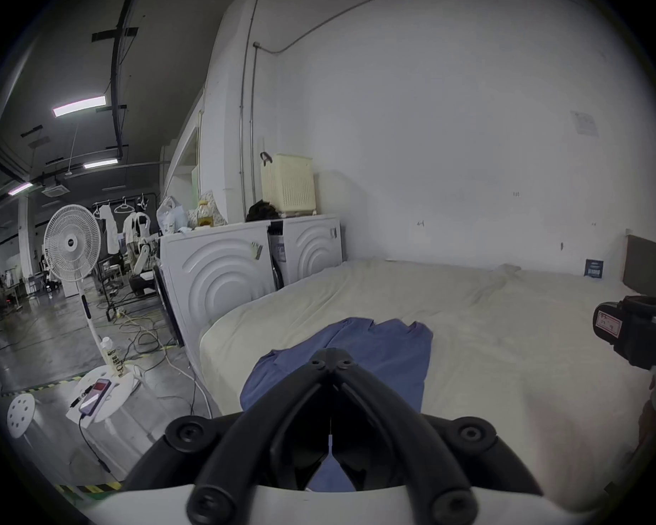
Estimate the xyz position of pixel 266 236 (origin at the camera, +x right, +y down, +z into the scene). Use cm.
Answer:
(-32.7, -14.0, 103.9)

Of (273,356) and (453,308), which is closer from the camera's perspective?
(273,356)

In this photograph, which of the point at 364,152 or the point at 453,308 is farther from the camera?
the point at 364,152

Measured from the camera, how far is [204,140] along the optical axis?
6.135 feet

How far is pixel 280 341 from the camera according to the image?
0.527 m

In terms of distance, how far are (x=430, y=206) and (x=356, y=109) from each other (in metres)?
0.980

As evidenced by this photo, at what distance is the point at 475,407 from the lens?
0.779 ft

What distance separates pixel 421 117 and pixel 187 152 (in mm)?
3688

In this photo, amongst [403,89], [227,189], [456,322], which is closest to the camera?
[456,322]

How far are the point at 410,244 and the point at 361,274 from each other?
0.518 m

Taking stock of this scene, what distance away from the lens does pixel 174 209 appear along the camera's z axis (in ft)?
2.910

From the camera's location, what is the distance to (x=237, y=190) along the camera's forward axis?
173.3 cm

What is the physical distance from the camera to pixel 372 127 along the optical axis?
1293 millimetres

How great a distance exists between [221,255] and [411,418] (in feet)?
3.127

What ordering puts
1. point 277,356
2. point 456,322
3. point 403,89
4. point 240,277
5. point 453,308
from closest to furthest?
1. point 277,356
2. point 456,322
3. point 453,308
4. point 240,277
5. point 403,89

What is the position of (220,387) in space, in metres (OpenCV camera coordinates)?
(-0.326, 0.381, 0.487)

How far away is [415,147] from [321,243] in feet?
3.051

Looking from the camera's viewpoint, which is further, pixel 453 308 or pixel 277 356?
pixel 453 308

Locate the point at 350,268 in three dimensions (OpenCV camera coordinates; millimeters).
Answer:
(130, 35, 1190)

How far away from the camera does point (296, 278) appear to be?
48.19 inches

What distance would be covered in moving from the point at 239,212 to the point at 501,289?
6.647 ft

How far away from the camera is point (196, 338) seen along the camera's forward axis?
2.475 feet

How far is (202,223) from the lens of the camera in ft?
2.890
